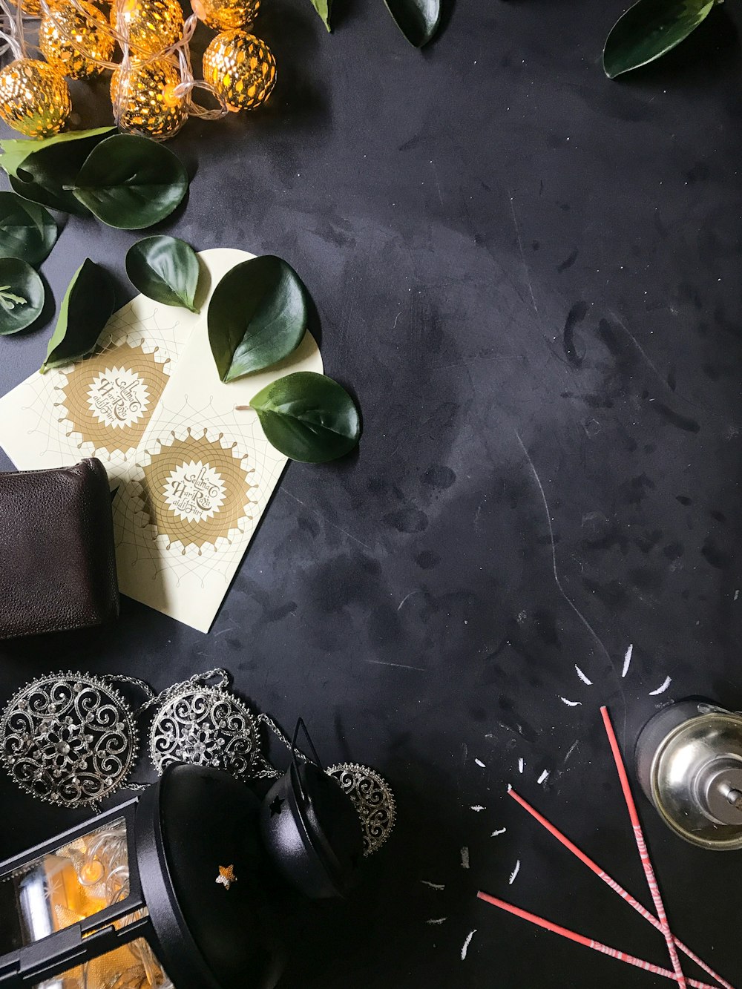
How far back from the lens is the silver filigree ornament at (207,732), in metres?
Approx. 0.430 m.
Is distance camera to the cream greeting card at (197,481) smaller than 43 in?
Yes.
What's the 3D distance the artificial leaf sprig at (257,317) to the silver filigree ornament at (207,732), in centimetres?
Approx. 19.3 cm.
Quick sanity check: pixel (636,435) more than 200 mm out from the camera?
Yes.
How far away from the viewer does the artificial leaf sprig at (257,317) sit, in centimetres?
Approx. 43.4 cm.
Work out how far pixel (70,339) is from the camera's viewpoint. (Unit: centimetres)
Approx. 43.0 cm.
